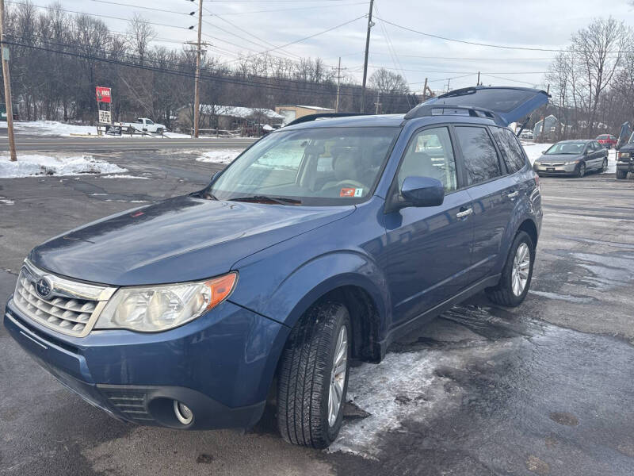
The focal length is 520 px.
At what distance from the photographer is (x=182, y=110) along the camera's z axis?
73.6 metres

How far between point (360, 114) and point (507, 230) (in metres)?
1.70

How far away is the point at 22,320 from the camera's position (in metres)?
2.68

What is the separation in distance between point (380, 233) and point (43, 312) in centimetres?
185

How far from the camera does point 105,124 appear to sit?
4934 cm

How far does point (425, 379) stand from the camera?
3.64 meters

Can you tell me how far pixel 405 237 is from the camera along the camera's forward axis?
330 cm

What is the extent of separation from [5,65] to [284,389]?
1710 cm

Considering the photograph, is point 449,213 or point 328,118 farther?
point 328,118

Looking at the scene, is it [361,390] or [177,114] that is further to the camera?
[177,114]

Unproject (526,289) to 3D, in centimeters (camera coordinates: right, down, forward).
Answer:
(218, 53, 541)

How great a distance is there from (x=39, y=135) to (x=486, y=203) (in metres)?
41.9

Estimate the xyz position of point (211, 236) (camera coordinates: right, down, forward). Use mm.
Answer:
(-536, -6, 2660)

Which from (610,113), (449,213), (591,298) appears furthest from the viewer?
(610,113)

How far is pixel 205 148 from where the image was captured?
32406 millimetres

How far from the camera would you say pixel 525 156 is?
552 cm

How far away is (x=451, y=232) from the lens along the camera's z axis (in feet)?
12.5

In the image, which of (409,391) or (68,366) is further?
(409,391)

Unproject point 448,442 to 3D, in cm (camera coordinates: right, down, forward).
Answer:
(73, 113, 290)

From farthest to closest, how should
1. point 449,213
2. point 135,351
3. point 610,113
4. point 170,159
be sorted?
1. point 610,113
2. point 170,159
3. point 449,213
4. point 135,351

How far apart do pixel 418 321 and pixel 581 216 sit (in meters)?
9.22

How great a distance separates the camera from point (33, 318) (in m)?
2.60

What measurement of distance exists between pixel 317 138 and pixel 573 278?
13.6ft
